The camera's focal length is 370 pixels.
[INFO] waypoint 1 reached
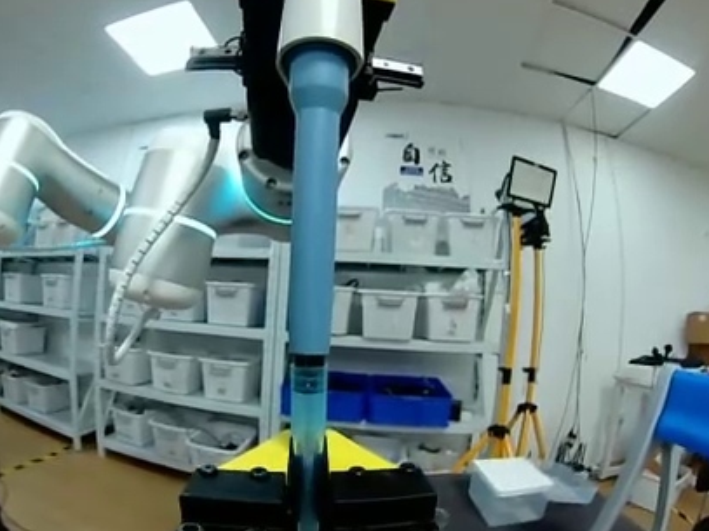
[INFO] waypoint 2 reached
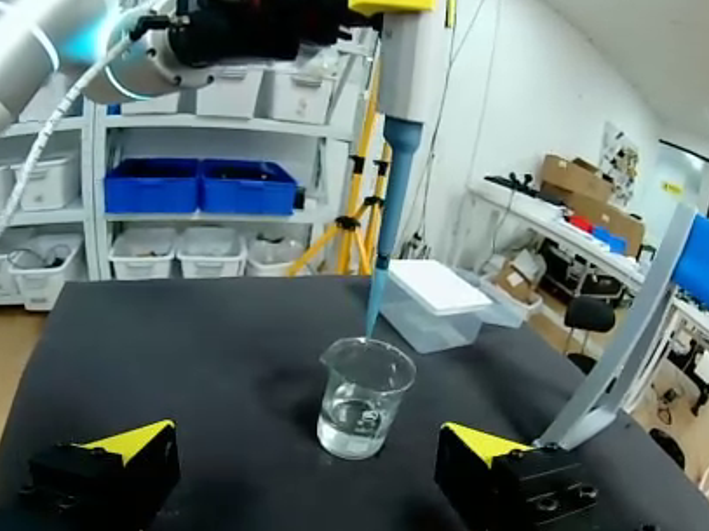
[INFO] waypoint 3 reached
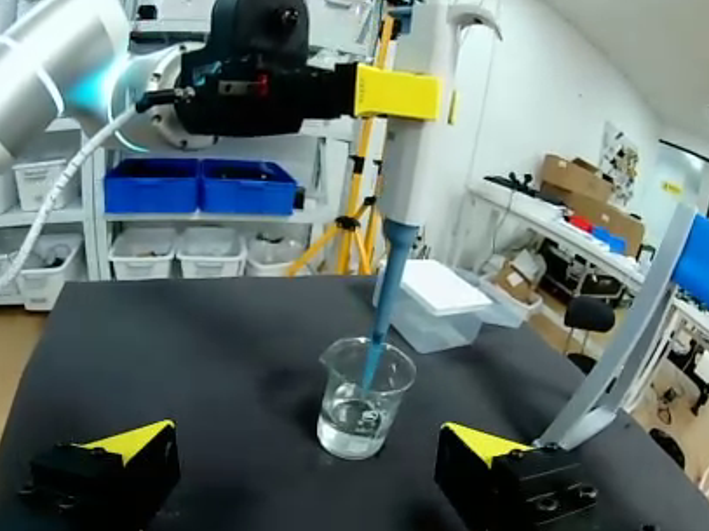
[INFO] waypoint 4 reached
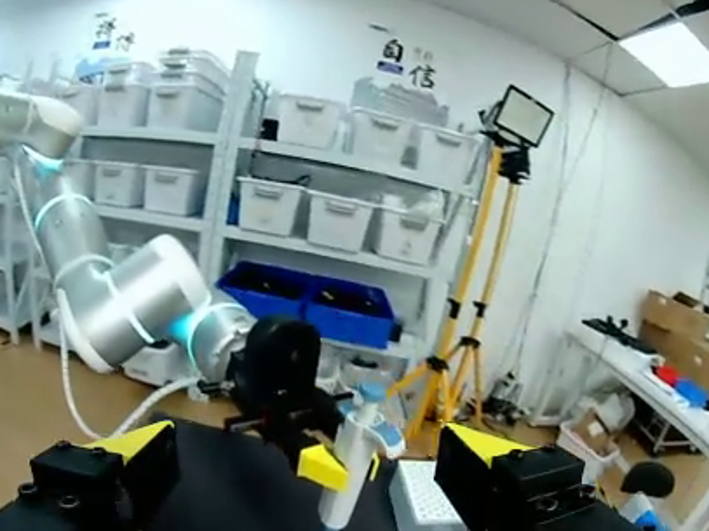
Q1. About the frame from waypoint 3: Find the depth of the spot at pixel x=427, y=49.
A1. Somewhere near 0.16 m.

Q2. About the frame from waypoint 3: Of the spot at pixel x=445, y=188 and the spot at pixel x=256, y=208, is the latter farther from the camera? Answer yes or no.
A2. No

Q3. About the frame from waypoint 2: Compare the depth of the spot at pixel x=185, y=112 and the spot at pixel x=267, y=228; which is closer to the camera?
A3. Going with the spot at pixel x=185, y=112.

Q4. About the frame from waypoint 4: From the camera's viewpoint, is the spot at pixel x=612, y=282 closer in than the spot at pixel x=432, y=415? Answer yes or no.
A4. No

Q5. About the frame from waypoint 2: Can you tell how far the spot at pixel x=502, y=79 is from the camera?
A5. The camera is 2.49 m from the spot at pixel x=502, y=79.

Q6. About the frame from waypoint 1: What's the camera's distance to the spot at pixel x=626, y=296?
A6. 2.27 m.

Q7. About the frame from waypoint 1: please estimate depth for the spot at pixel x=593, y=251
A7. Roughly 2.34 m from the viewpoint.

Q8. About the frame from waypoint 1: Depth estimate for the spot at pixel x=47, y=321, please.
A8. Its depth is about 2.36 m.

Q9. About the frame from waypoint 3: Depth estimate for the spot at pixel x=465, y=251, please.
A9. The spot at pixel x=465, y=251 sits about 2.92 m away.

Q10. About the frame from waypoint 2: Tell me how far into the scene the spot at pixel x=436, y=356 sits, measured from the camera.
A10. Around 0.43 m.

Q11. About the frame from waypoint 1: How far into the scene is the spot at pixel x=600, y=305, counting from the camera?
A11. Close to 2.27 m.

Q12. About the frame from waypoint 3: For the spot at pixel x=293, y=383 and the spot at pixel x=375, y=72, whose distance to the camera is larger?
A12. The spot at pixel x=293, y=383 is farther.

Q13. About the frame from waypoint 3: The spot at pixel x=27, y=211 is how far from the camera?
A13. Looks like 1.16 m.

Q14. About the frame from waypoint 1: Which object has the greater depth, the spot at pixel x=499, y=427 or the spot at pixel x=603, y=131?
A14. The spot at pixel x=603, y=131 is farther.

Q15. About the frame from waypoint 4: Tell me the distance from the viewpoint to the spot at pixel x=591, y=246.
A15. Approximately 2.36 m.

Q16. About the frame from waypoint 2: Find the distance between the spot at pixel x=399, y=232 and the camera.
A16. It's 2.65 m away.

